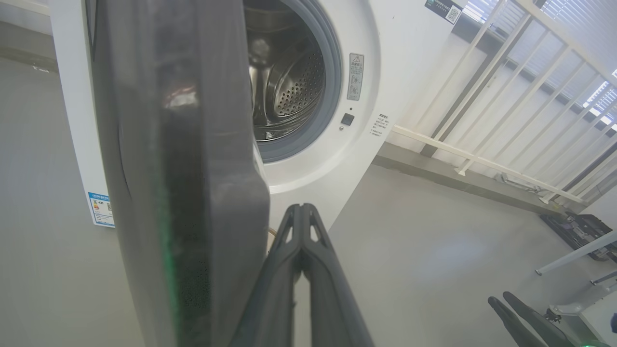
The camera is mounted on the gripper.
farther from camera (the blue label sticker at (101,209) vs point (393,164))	point (393,164)
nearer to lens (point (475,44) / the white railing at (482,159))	point (475,44)
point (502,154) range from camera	157 cm
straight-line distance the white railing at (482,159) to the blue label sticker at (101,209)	192 cm
